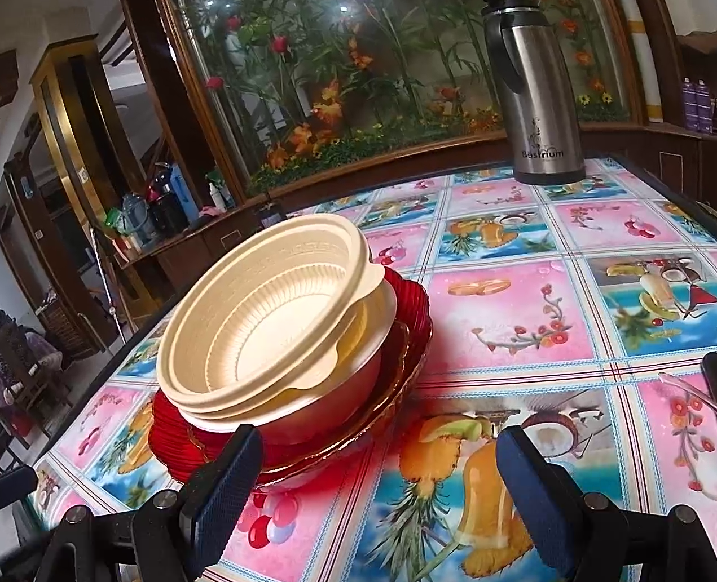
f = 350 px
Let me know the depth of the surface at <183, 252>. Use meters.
The surface at <183, 252> has a depth from the camera of 1.633m.

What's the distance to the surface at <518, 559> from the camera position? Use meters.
The surface at <518, 559> lies at roughly 0.099m from the camera.

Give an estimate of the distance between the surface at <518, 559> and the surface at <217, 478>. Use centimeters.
Measured point to point, the surface at <518, 559> and the surface at <217, 478> are 12.3cm apart.

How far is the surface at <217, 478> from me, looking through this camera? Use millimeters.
The distance from the camera to the surface at <217, 478> is 77mm.

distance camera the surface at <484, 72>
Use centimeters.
The z-distance from the camera to the surface at <484, 72> is 110.9cm.

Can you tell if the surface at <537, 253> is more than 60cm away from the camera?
no

